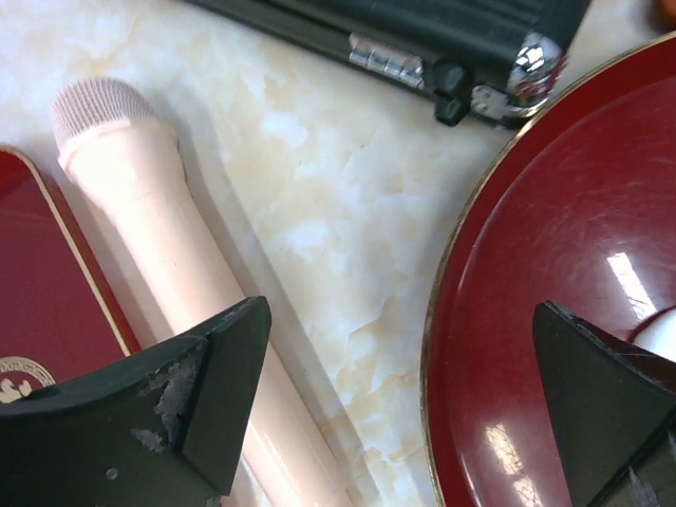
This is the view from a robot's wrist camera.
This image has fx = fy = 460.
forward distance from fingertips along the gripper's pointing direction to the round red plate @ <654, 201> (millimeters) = 68
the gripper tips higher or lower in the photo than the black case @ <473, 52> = lower
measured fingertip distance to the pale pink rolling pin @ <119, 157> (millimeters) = 139
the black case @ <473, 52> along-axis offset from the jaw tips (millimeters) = 75
